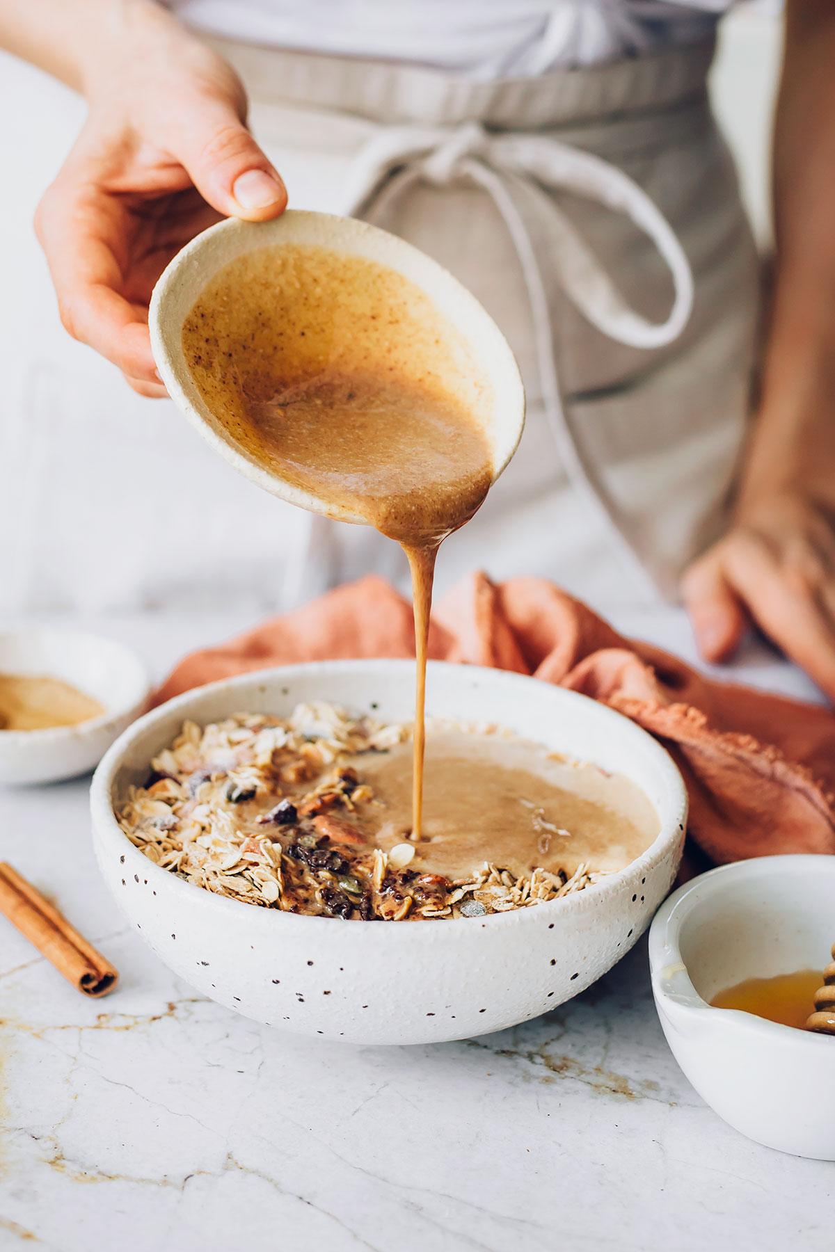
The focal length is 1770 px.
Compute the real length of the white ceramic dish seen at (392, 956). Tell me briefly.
That's around 15.6 centimetres.
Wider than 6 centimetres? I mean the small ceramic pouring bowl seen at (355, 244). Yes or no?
Yes
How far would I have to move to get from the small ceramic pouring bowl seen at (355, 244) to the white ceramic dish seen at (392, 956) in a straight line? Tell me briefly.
approx 23.7 centimetres
